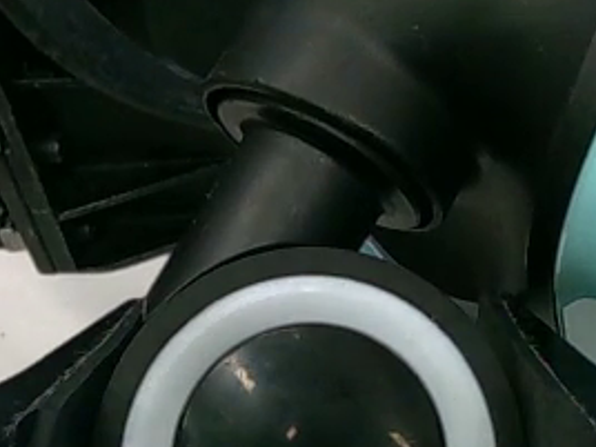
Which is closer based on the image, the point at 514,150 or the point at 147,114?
the point at 514,150

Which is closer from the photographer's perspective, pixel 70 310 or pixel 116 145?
pixel 116 145

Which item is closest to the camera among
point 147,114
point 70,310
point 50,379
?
point 50,379

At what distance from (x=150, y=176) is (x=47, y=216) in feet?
0.091

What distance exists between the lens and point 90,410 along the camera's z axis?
10.4 cm

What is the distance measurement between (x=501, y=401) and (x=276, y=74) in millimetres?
57

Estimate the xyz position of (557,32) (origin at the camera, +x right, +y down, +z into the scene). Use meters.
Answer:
(0.036, -0.026, 0.114)

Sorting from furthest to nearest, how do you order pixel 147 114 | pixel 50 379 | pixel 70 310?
pixel 70 310 → pixel 147 114 → pixel 50 379

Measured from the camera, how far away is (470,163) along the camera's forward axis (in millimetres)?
131

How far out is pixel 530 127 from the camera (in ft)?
0.398

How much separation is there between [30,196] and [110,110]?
0.033 meters

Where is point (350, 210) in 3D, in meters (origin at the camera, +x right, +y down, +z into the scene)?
(0.008, -0.002, 0.131)

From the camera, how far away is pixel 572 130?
115 millimetres

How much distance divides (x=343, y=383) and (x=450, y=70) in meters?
0.049

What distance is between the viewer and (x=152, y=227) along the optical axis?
230mm

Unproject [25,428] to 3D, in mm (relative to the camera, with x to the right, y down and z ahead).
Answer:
(-27, 21, 89)

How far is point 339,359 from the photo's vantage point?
0.107 metres

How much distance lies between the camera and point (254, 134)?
0.442 ft

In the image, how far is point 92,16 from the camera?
0.188 meters

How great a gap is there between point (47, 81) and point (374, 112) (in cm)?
9.8

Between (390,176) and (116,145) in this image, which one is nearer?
(390,176)

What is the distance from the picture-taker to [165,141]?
21.2cm
